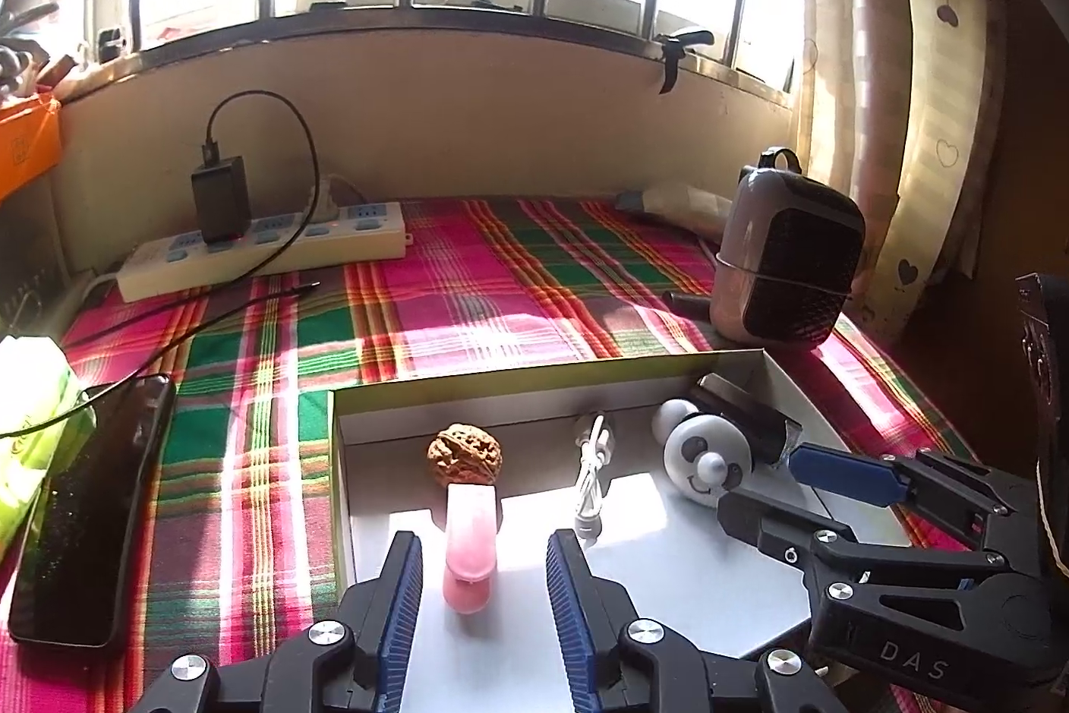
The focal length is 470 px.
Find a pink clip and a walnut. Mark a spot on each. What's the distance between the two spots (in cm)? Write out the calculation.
Pink clip: at (468, 505), depth ≈ 16.9 cm
Walnut: at (465, 453), depth ≈ 18.5 cm
Gap across the image ≈ 1.8 cm
Depth gap = 18.5 - 16.9 = 1.6 cm
Total distance = √(gap across the image² + depth gap²) = √(1.8² + 1.6²) = 2.4 cm
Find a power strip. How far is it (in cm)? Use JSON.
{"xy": [371, 231], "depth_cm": 33.6}
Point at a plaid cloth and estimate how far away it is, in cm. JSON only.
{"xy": [502, 282], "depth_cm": 33.8}
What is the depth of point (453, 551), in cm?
15.2
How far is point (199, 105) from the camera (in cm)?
31.2
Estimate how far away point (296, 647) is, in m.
0.071
